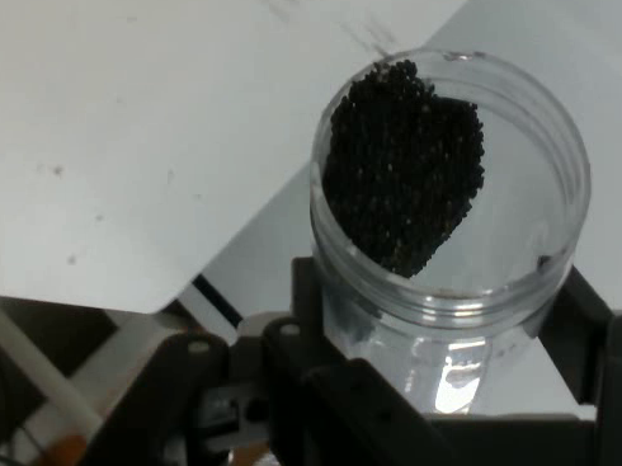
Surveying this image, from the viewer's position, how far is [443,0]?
0.828m

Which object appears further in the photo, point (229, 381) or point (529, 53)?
point (529, 53)

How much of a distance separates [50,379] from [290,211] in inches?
17.21

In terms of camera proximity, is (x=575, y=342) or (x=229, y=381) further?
(x=575, y=342)

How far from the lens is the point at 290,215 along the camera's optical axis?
118.2cm

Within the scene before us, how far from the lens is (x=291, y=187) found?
46.43 inches

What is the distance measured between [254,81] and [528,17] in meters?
0.615

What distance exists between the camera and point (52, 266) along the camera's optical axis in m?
0.593

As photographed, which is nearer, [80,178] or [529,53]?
[80,178]

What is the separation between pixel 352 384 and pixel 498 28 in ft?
3.466

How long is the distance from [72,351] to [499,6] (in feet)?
2.961

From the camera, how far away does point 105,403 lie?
1.231m

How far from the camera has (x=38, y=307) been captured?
134.9 centimetres

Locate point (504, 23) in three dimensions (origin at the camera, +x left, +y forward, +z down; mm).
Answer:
(-276, 1092, -300)

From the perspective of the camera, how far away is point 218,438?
0.463ft

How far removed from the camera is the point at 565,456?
11.2cm

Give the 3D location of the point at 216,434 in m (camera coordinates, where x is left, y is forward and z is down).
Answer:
(0.017, 0.142, 0.037)
